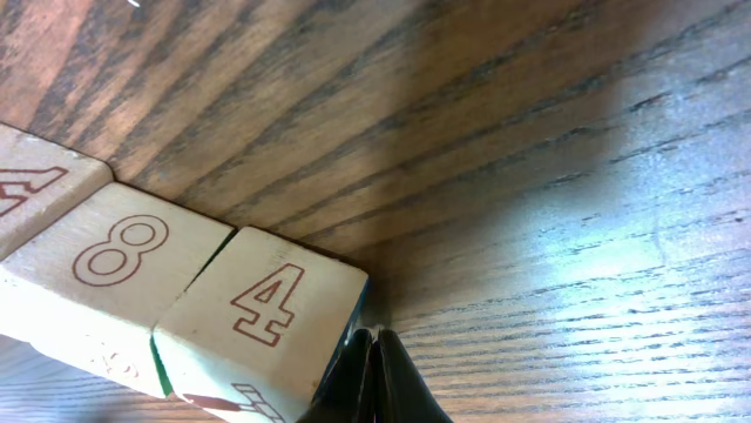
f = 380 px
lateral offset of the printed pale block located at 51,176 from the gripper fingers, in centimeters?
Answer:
6.8cm to the left.
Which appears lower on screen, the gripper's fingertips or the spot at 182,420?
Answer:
The spot at 182,420.
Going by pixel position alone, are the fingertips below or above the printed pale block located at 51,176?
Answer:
Below.
